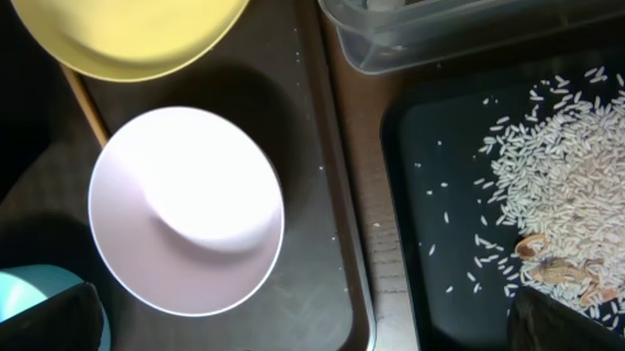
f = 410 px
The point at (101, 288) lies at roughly 29.8 cm from the camera.
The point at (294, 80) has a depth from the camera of 25.5 cm.
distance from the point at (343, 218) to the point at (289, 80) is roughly 9.2 cm
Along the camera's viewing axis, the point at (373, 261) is 26.1 cm out.
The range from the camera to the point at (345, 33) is 24.3 cm.
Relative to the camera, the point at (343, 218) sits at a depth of 26.0 cm.
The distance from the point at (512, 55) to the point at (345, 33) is 9.4 cm.
